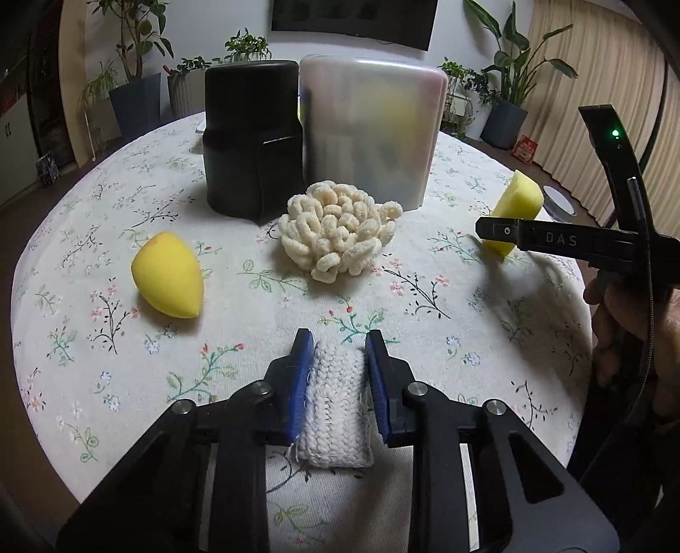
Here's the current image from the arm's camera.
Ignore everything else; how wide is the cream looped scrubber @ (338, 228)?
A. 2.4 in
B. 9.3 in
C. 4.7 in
A. 2.4 in
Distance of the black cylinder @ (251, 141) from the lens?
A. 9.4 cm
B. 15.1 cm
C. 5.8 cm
B. 15.1 cm
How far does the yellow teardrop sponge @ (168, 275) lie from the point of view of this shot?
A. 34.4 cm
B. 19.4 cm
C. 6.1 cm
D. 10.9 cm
D. 10.9 cm
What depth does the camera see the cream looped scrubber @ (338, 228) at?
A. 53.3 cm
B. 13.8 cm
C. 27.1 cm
B. 13.8 cm
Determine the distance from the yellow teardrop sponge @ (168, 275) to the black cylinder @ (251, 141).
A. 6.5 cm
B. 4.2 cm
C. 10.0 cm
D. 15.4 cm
C. 10.0 cm
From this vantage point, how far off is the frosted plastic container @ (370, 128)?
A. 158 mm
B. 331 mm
A. 158 mm
